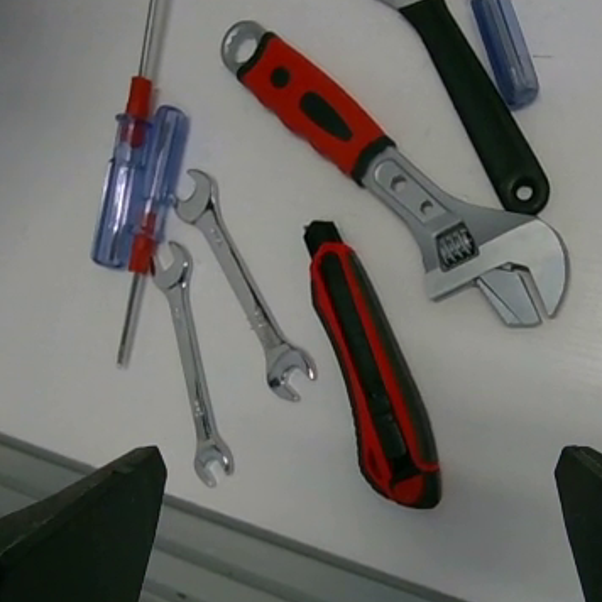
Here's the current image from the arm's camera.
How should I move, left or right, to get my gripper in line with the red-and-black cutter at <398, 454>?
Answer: right
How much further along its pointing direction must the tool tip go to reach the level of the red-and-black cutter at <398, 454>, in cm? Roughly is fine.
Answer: about 10 cm
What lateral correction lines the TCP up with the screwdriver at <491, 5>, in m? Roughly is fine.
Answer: right: 0.06 m
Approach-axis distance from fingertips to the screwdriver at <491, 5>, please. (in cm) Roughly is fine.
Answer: about 26 cm
